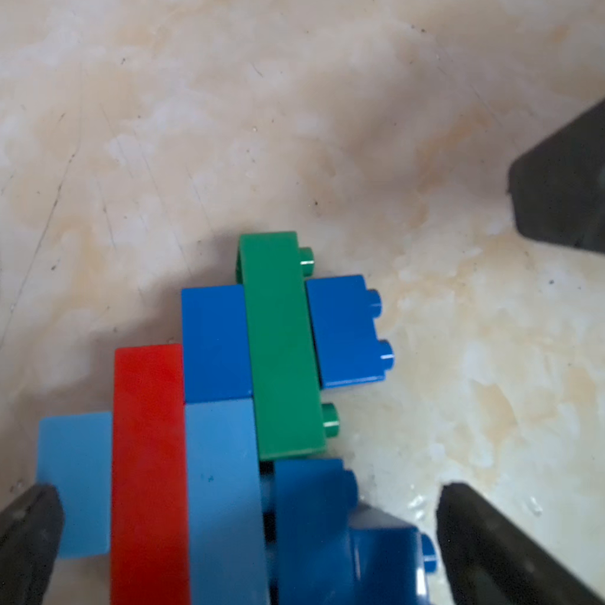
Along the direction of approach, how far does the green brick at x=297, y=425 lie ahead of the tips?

Approximately 0.019 meters.

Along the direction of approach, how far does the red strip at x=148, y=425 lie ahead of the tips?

Approximately 0.017 meters.

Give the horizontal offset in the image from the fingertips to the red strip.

Left: 0.026 meters.

